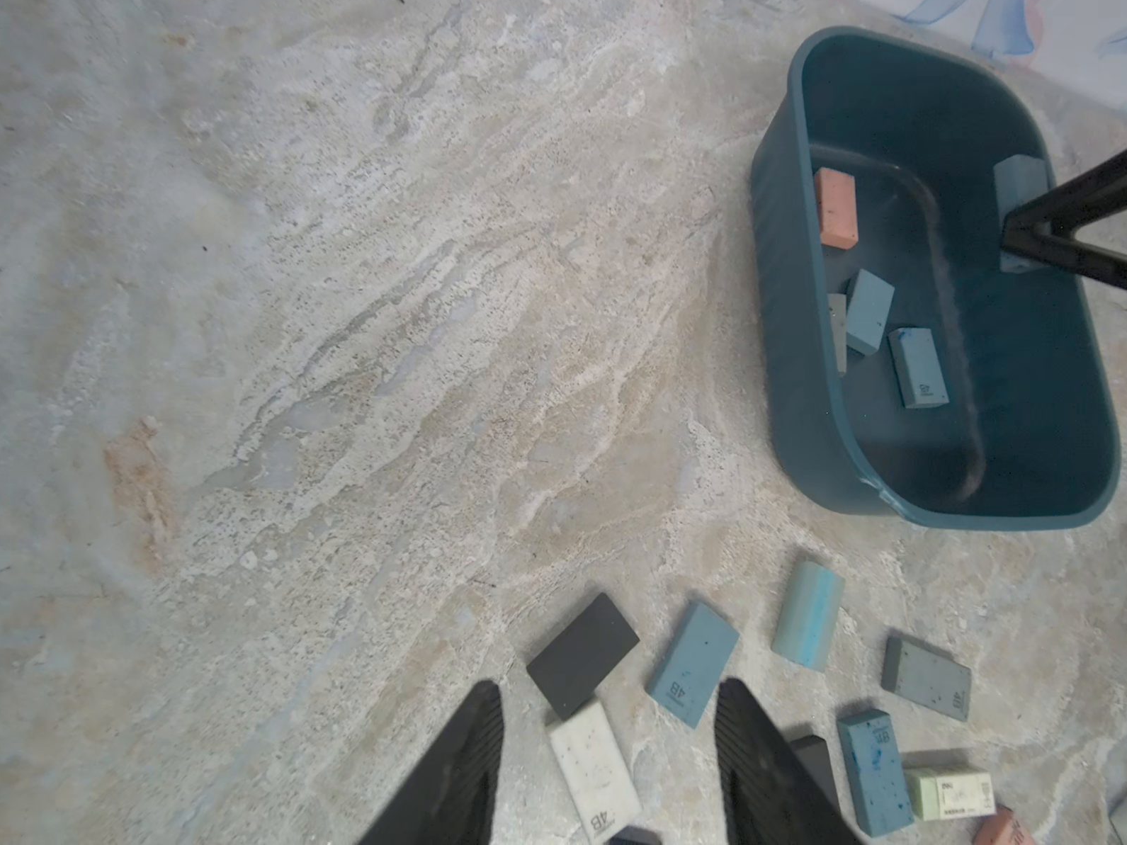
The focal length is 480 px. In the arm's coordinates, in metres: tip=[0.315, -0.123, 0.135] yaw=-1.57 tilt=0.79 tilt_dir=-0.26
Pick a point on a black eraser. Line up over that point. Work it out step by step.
Black eraser: at (591, 645)
Where the gripper would land: (543, 631)
Error right in the image ≈ 0.020 m
Error up in the image ≈ -0.005 m
Image right, in the arm's axes = (cos(yaw), sin(yaw)) = (cos(-1.57), sin(-1.57)) = (0.001, -1.000)
Image up, in the arm's axes = (-sin(yaw), cos(yaw)) = (1.000, 0.001)
Move = error right · image right + error up · image up = 0.020 · (0.001, -1.000) + (-0.005) · (1.000, 0.001) = (-0.005, -0.020) m
New position = tip + move = (0.315, -0.123) + (-0.005, -0.020) = (0.310, -0.143) m
Distance to move = √((-0.005)² + (-0.020)²) = 0.021 m
Lined up before moving (within 0.02 m)? 0.021 ≥ 0.02, so no
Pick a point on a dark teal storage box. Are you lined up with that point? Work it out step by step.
Dark teal storage box: at (1006, 460)
Where the gripper would land: (543, 631)
Error right in the image ≈ 0.254 m
Error up in the image ≈ 0.079 m
Image right, in the arm's axes = (cos(yaw), sin(yaw)) = (cos(-1.57), sin(-1.57)) = (0.001, -1.000)
Image up, in the arm's axes = (-sin(yaw), cos(yaw)) = (1.000, 0.001)
Move = error right · image right + error up · image up = 0.254 · (0.001, -1.000) + 0.079 · (1.000, 0.001) = (0.079, -0.254) m
New position = tip + move = (0.315, -0.123) + (0.079, -0.254) = (0.394, -0.377) m
Distance to move = √(0.079² + (-0.254)²) = 0.266 m
Lined up (within 0.02 m)? 0.266 ≥ 0.02, so no
